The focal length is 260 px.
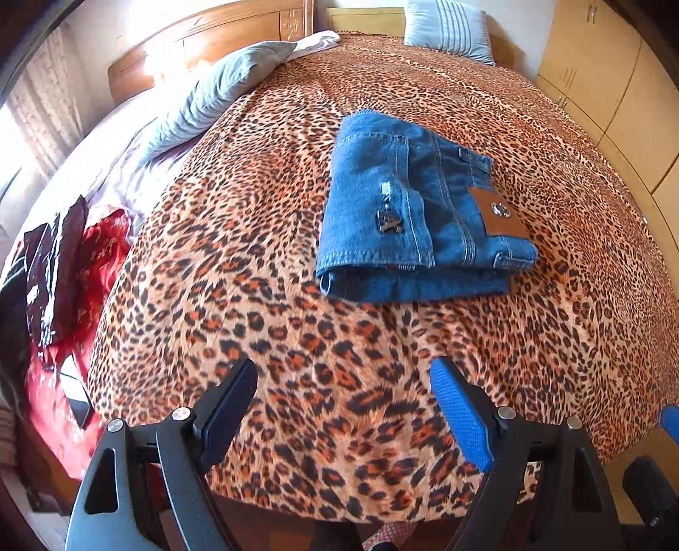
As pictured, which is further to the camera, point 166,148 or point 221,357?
point 166,148

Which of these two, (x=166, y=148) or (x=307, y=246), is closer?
(x=307, y=246)

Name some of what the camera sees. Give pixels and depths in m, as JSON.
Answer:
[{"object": "folded jeans", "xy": [408, 212], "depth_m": 0.206}, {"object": "grey pillow", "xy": [217, 97], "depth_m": 0.467}, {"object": "small metal ornament", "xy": [389, 221], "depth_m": 0.204}]

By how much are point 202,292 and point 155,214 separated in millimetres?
179

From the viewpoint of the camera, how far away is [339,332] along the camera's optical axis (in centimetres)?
22.7

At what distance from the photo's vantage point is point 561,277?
25.4 centimetres

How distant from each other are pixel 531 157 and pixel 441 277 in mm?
419

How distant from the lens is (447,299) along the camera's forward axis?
242 millimetres

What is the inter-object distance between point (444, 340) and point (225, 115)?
57.6cm

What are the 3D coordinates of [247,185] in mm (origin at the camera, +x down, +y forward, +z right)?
(-139, 313, -127)

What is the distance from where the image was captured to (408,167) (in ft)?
0.800

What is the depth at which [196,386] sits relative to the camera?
0.673 feet

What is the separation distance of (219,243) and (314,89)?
1.503 ft

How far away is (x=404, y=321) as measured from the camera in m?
0.231

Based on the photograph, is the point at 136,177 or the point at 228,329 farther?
the point at 136,177

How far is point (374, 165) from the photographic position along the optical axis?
0.756 feet

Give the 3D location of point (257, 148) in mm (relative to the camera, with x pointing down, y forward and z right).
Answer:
(-224, 356, -136)

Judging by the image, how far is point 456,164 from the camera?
0.892ft
